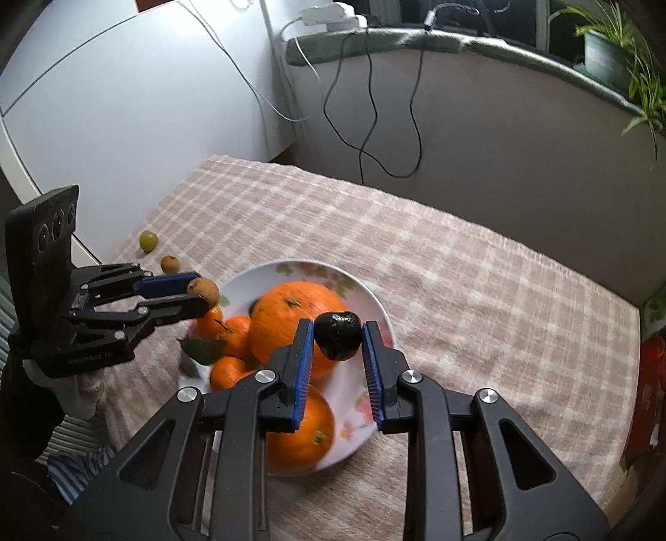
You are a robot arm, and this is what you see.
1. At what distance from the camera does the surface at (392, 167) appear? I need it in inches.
approx. 23.3 inches
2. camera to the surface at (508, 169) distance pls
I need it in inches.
approx. 16.3 inches
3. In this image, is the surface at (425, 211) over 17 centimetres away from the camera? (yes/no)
yes
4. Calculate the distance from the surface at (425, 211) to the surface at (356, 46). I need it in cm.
approx. 39.7 centimetres
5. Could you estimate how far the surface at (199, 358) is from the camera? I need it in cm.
approx. 17.9 centimetres
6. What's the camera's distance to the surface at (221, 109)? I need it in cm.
approx. 47.6 centimetres
